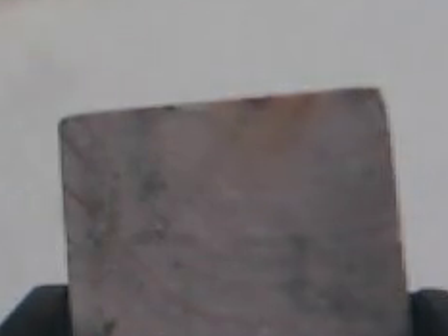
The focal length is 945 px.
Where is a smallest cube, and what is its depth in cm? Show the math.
Position in the image: (233, 267)
Edges: (69, 284), (402, 254)
Apparent size = √((402 - 69)² + (284 - 254)²) = 334 px
Physical size ≈ 3.5 cm
Distance = focal length · physical size / apparent size = 945 · 3.5 / 334 = 9.9 cm
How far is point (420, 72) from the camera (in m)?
0.221
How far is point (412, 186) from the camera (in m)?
0.221
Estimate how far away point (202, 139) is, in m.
0.099
